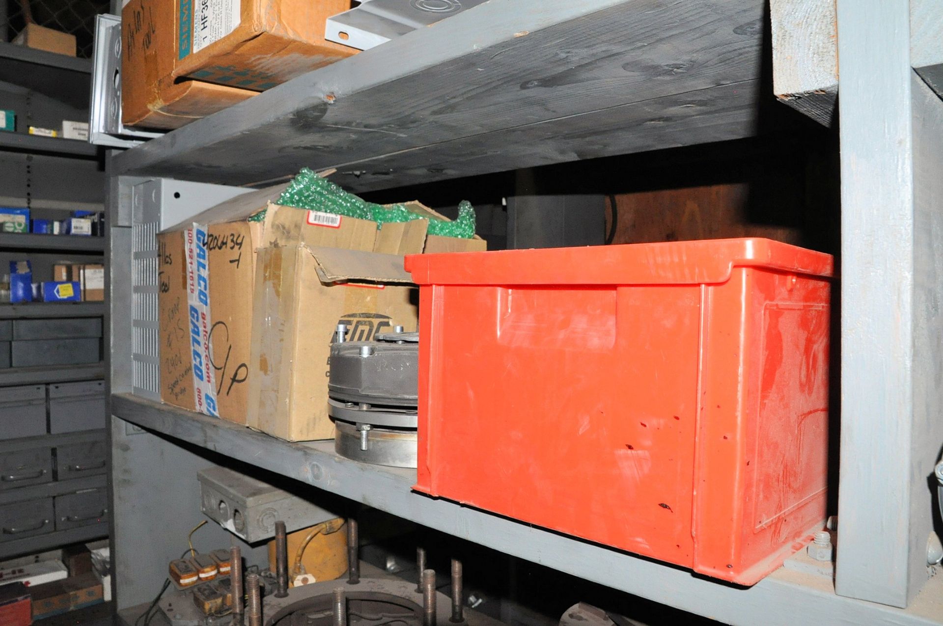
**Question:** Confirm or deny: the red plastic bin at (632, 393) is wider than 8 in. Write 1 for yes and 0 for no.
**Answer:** 1

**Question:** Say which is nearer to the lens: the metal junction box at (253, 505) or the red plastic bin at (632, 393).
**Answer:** The red plastic bin.

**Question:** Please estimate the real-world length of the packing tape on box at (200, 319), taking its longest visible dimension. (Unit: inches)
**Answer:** 11.3 in.

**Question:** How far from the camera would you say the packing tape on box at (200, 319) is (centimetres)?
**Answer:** 124.7 cm.

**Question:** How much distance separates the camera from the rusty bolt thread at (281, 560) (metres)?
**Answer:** 1.327 m.

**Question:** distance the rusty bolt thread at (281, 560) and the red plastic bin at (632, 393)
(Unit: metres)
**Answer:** 0.826 m.

